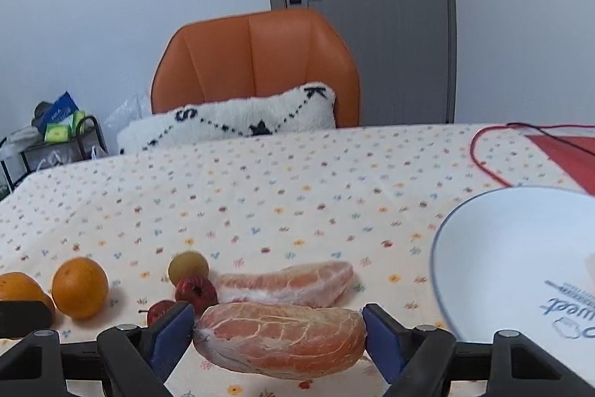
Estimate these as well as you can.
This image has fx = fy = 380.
In terms of distance to the camera, which is greater: the white plate or the peeled pomelo segment? Tell me briefly.
=> The farther one is the white plate.
What's the physical length of the peeled pomelo segment? Roughly is fine. Tell me briefly.
=> It comes to about 6 centimeters.
